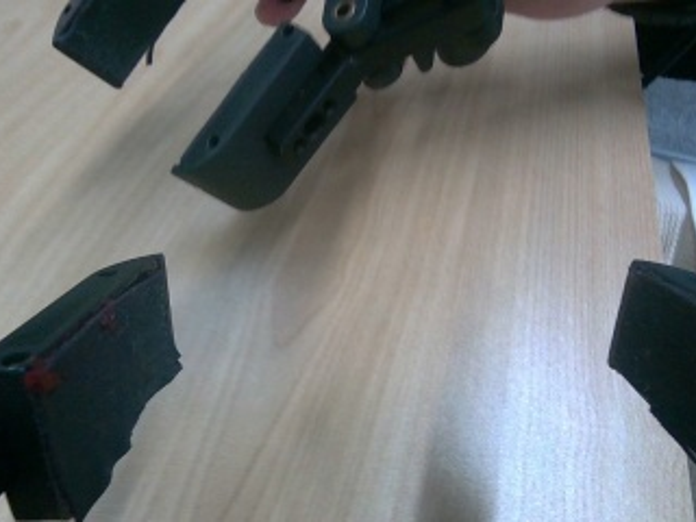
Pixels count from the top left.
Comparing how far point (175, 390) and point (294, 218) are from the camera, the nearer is point (175, 390).
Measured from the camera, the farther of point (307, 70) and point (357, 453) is point (357, 453).
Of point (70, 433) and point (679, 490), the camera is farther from point (679, 490).
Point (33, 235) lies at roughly 18.0 cm from the camera.
